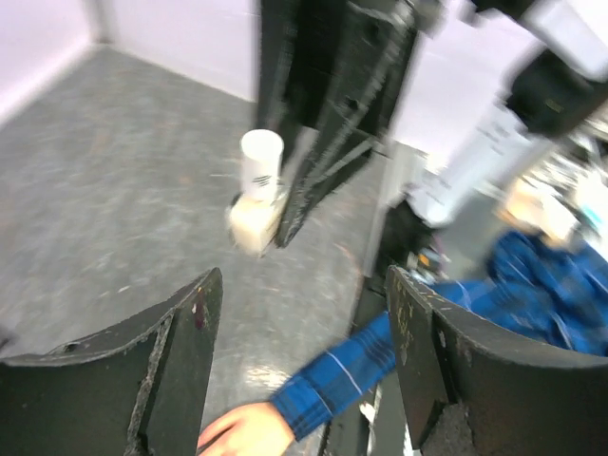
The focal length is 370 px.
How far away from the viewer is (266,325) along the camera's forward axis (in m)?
0.587

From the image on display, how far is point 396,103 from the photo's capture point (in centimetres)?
21.0

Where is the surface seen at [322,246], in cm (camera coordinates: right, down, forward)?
(2.4, 3.2, 69.1)

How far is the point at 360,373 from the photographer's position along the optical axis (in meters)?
0.523

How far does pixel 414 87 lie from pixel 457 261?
37.4 cm

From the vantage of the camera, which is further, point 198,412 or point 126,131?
point 126,131

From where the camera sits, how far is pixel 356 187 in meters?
0.790

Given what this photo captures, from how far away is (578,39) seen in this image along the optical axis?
32.7 cm

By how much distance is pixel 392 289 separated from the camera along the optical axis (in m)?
0.137

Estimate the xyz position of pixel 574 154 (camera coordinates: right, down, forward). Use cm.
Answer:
(69.2, -19.6, 96.2)

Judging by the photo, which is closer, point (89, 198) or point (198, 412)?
point (198, 412)

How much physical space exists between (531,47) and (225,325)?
718 mm

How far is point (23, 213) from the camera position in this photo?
1.921 feet

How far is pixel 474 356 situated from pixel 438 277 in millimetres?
680

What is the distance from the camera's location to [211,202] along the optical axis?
682 millimetres

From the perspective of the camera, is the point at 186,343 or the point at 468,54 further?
the point at 468,54

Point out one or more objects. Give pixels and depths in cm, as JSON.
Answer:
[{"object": "bottle", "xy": [258, 190], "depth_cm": 17.2}]

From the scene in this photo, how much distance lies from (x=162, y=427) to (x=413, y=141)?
34.96 inches
